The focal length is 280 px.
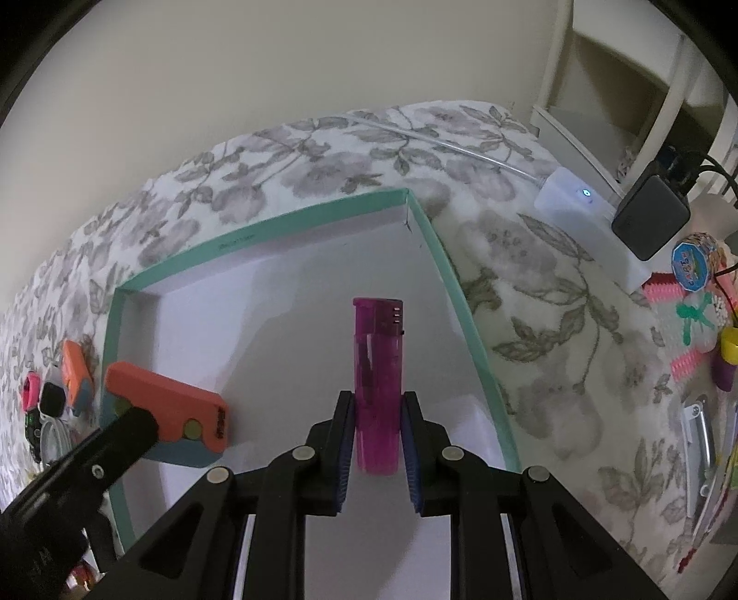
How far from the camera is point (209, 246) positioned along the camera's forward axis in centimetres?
15.9

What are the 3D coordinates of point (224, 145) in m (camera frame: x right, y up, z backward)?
(-0.180, 0.216, -0.257)

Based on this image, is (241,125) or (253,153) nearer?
(253,153)

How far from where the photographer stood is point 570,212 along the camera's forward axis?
170mm

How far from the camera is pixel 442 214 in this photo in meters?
0.19

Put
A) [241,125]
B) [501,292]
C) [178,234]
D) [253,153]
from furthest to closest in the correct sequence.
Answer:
[241,125] → [253,153] → [178,234] → [501,292]

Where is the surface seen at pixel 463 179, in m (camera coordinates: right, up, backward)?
(0.074, 0.121, -0.207)

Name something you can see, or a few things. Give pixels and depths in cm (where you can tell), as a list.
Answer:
- shallow teal-rimmed box (276, 230): 16.7 cm
- white adapter (576, 207): 16.3 cm
- translucent magenta lighter (376, 364): 11.2 cm
- metal clip (698, 438)
- black charger (651, 221)

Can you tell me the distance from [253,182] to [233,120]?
0.14 metres

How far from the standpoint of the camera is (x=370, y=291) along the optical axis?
16.6cm

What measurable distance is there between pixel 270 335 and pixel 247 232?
6.7 cm

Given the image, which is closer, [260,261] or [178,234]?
[260,261]

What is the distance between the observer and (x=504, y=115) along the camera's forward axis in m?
0.26

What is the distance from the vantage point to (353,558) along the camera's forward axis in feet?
0.36

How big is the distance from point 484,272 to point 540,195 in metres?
0.10

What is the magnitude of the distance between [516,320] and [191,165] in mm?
372

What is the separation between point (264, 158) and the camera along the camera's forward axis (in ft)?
0.77

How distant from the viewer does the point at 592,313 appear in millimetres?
157
